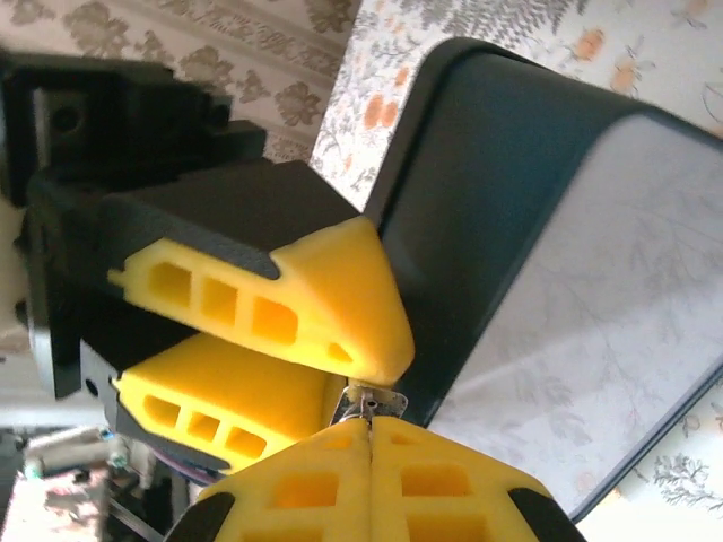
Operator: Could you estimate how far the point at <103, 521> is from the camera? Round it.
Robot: 119 inches
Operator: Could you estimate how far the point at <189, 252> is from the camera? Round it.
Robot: 3 inches
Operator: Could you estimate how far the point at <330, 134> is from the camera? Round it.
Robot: 24 inches
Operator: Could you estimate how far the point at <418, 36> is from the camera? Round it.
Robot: 17 inches
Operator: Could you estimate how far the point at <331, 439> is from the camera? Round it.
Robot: 3 inches
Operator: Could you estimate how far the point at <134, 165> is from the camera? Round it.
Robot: 4 inches
